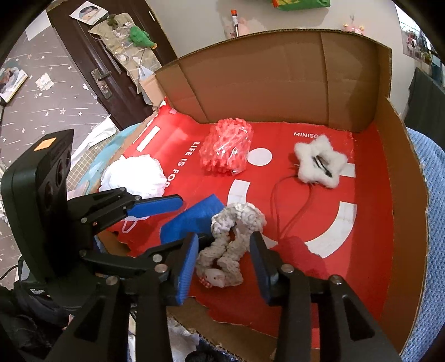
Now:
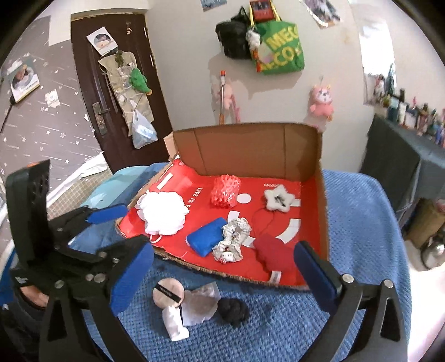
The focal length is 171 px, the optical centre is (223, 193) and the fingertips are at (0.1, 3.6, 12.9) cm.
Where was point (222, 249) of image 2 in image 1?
[207, 263]
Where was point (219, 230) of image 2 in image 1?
[208, 222]
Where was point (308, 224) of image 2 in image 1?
[370, 217]
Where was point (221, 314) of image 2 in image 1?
out of view
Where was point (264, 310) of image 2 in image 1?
out of view
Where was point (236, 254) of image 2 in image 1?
[231, 276]
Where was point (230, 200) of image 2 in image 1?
[231, 162]
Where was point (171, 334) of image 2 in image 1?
out of view
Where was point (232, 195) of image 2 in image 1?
[236, 154]
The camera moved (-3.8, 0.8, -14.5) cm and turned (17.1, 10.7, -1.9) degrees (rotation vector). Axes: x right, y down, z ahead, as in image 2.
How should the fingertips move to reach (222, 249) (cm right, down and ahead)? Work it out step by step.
In image 1: (207, 263)
Lens distortion: small
With the camera's turn undone = (207, 263) rotated by (-17.1, -10.7, 1.9) degrees = (163, 337)
Shift in y = 337 - 249 = 88 px
Pixels from centre = 337 - 193 = 144 px
Depth = (focal length * move down - pixels from centre * move ahead) / shift = (171 * 0.8 - 144 * (-14.5)) / 88 = (136.8 - (-2088)) / 88 = 2224.8 / 88 = 25.3 cm
Right of the camera ≈ -0.1 cm
Down from the camera ≈ 8.7 cm
From the fingertips = (right, down, depth) - fingertips = (-0.1, 8.7, 25.3) - (0.1, 3.6, 12.9) = (-0.2, 5.1, 12.4) cm
Between the fingers? no
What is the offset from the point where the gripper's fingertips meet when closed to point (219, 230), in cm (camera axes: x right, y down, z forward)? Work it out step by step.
In image 1: (208, 222)
Lens distortion: small
With the camera's turn undone = (208, 222) rotated by (-17.1, -10.7, 1.9) degrees = (169, 280)
Shift in x = 169 - 219 = -50 px
Pixels from centre = 169 - 223 = -54 px
Depth = (focal length * move right - pixels from centre * move ahead) / shift = (171 * (-3.8) - (-54) * (-14.5)) / (-50) = (-649.8 - 783) / (-50) = -1432.8 / (-50) = 28.7 cm
Right of the camera = (x - centre x) * depth / focal length = (219 - 223) * 28.7 / 171 = -0.7 cm
Down from the camera = (y - centre y) * depth / focal length = (230 - 193) * 28.7 / 171 = 6.2 cm
From the fingertips = (right, down, depth) - fingertips = (-0.7, 6.2, 28.7) - (0.1, 3.6, 12.9) = (-0.8, 2.6, 15.8) cm
Between the fingers? no
